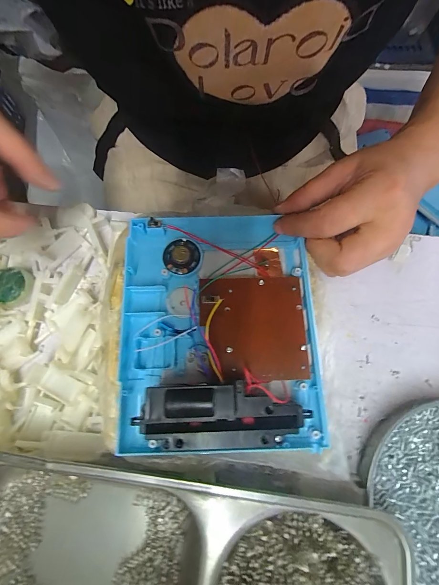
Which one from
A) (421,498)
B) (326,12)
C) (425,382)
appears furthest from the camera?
(425,382)

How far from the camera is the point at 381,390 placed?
219 millimetres

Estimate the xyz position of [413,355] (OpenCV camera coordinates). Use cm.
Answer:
(15.8, 5.2, 22.6)

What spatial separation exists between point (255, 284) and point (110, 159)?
299 millimetres

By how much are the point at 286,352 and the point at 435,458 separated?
133 millimetres

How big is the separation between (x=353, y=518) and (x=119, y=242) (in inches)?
9.33

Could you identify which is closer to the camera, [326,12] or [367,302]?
[326,12]

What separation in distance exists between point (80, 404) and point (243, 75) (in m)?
0.262

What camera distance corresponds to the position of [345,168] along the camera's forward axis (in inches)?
8.03

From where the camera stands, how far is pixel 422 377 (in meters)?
0.221

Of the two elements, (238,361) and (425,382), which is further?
(425,382)

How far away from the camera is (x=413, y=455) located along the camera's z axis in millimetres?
199

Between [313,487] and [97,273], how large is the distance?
0.241 metres

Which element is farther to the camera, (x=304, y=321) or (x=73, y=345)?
(x=73, y=345)

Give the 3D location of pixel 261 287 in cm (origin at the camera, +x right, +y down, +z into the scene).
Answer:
(3.1, -0.3, 20.3)

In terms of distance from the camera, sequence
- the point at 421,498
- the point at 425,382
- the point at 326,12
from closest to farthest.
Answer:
1. the point at 326,12
2. the point at 421,498
3. the point at 425,382

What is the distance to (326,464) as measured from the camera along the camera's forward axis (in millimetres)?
174

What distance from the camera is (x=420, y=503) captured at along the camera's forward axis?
190 millimetres

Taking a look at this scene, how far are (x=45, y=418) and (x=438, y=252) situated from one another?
1.172 feet

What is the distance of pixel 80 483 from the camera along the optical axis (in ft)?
0.646

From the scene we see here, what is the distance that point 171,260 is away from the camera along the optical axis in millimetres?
212

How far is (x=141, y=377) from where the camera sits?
19.2 centimetres

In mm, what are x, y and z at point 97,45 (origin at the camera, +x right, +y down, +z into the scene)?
(-141, -285, 320)
